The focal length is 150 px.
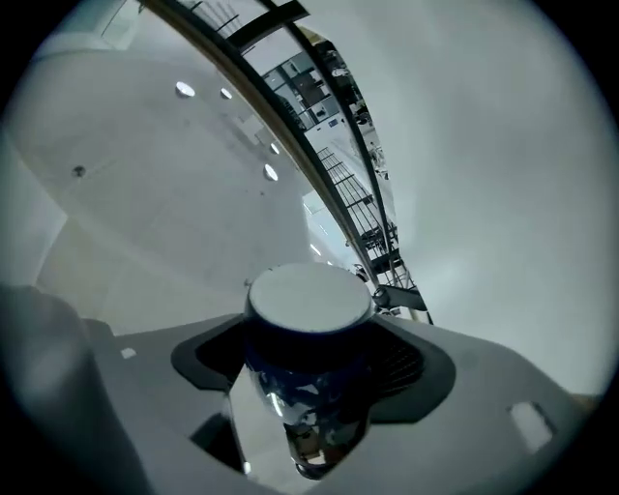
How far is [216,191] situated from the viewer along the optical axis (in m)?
3.170

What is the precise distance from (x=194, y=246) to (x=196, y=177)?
1.733 metres

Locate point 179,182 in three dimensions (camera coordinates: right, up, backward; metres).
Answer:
(-2.733, 1.338, -2.336)

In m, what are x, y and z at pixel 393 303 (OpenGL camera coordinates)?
(0.897, -0.614, -1.369)

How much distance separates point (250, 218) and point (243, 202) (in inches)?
20.15

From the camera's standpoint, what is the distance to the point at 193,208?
2.555 m

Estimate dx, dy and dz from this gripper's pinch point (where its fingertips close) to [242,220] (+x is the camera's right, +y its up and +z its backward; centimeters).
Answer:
(-174.1, 69.9, -350.4)

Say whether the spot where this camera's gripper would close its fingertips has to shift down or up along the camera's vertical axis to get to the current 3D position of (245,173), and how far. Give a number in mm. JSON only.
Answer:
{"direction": "up", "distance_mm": 2414}

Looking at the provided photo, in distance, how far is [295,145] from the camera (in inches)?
16.83

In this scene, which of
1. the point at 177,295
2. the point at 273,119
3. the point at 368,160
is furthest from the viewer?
the point at 177,295

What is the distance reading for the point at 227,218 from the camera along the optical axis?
3252 millimetres

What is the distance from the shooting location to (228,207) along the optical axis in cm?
338.2

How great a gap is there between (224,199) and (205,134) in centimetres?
220.5

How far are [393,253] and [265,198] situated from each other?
4502 millimetres

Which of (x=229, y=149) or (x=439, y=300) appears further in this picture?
(x=229, y=149)

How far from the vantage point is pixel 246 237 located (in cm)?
350.4

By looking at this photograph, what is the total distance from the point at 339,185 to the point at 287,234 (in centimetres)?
233.5

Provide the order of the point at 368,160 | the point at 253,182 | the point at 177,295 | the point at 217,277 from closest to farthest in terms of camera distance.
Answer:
the point at 368,160 < the point at 177,295 < the point at 217,277 < the point at 253,182

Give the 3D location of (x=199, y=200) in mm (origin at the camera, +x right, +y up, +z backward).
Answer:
(-2412, 993, -2715)

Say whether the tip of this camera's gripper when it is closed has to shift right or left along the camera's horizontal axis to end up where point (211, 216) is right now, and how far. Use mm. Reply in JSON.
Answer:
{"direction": "left", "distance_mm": 2173}

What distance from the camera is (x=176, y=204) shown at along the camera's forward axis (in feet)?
7.294

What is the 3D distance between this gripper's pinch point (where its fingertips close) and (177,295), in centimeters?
269.2

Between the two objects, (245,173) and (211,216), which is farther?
(245,173)

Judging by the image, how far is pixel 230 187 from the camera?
3.621 m

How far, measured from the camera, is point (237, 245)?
3197 millimetres

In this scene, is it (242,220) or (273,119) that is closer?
(273,119)

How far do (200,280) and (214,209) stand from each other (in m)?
1.694
